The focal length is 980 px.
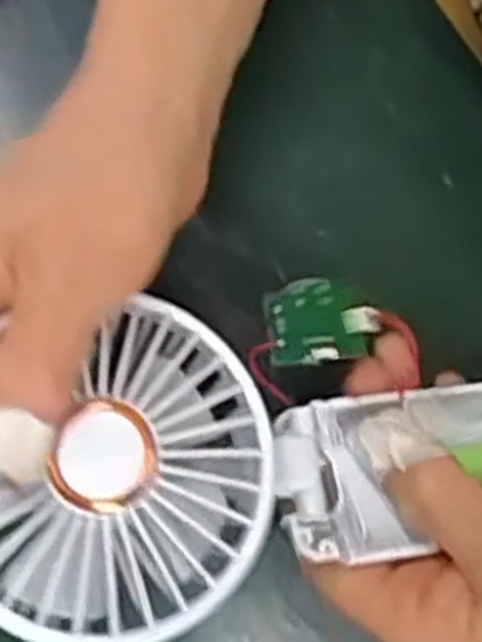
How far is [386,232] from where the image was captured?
343mm

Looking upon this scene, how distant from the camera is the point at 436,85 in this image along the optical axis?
0.355 metres

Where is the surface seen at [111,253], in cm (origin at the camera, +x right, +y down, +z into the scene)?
(-3.1, -1.6, 22.9)

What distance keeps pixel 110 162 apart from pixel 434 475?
0.116 metres

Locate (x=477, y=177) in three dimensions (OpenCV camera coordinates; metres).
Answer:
(0.083, -0.051, 0.350)

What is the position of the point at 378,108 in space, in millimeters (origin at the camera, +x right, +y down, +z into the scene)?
(49, -76, 350)

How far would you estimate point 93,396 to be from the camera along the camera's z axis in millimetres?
242

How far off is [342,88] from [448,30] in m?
0.047

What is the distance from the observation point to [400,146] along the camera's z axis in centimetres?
35.0

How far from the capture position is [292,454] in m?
0.267

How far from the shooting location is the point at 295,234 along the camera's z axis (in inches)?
13.34

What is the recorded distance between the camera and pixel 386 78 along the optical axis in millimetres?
353

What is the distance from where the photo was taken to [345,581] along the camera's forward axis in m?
0.273

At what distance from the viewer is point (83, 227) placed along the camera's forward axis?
22.5 centimetres
